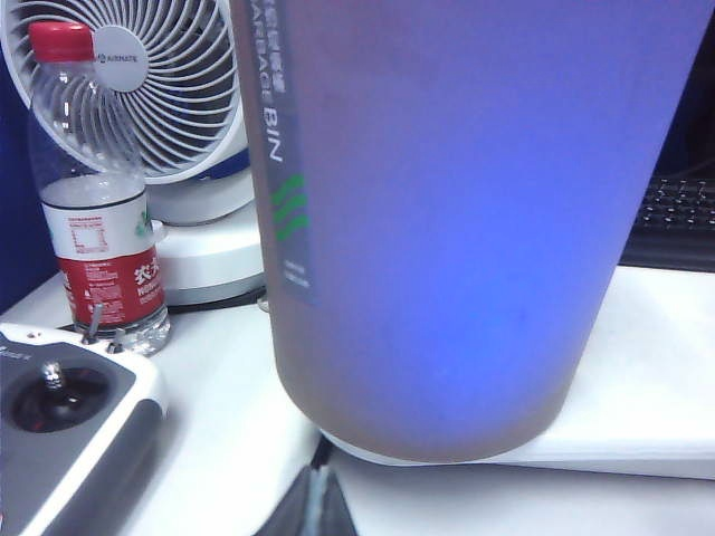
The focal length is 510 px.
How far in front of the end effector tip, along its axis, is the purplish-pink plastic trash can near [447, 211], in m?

0.091 m.

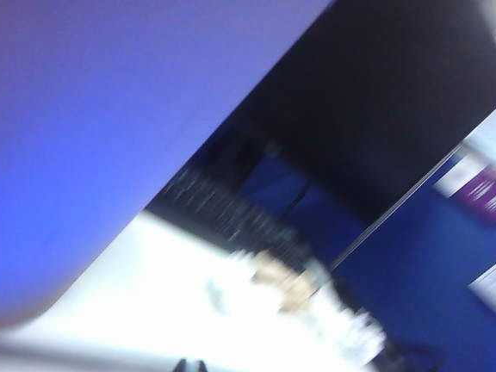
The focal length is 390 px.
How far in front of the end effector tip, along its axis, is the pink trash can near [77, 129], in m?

0.095 m.

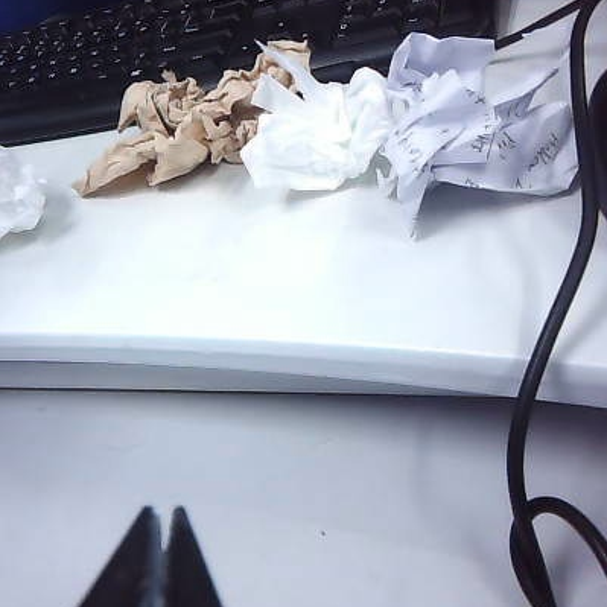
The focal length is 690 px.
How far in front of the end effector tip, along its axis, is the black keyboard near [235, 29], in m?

0.372 m.

